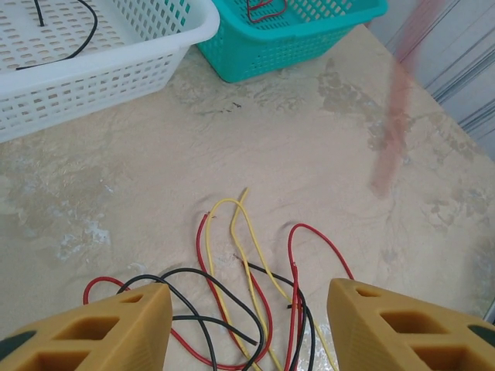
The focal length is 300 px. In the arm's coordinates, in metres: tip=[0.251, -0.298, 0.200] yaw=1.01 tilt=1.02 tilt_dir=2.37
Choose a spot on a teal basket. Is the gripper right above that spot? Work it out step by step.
Teal basket: pixel (246, 49)
Going straight down, the gripper lands at: (173, 332)
Error right in the picture ≈ 0.032 m
Error up in the picture ≈ 0.261 m
Picture right, in the arm's axes = (cos(yaw), sin(yaw)) = (cos(1.01), sin(1.01)) = (0.532, 0.847)
Picture up, in the arm's axes = (-sin(yaw), cos(yaw)) = (-0.847, 0.532)
Move = error right × picture right + error up × picture up = 0.032 × (0.532, 0.847) + 0.261 × (-0.847, 0.532) = (-0.204, 0.166) m
Goal = tip + move = (0.251, -0.298) + (-0.204, 0.166) = (0.047, -0.132) m
Length of the move = √((-0.204)² + 0.166²) = 0.263 m
Lined up (within 0.02 m)? 0.263 ≥ 0.02, so no
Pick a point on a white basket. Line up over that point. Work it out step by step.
White basket: pixel (134, 34)
Going straight down, the gripper lands at: (173, 332)
Error right in the picture ≈ -0.088 m
Error up in the picture ≈ 0.313 m
Picture right, in the arm's axes = (cos(yaw), sin(yaw)) = (cos(1.01), sin(1.01)) = (0.532, 0.847)
Picture up, in the arm's axes = (-sin(yaw), cos(yaw)) = (-0.847, 0.532)
Move = error right × picture right + error up × picture up = -0.088 × (0.532, 0.847) + 0.313 × (-0.847, 0.532) = (-0.312, 0.092) m
Goal = tip + move = (0.251, -0.298) + (-0.312, 0.092) = (-0.061, -0.206) m
Length of the move = √((-0.312)² + 0.092²) = 0.325 m
Already lined up (within 0.02 m)? 0.325 ≥ 0.02, so no
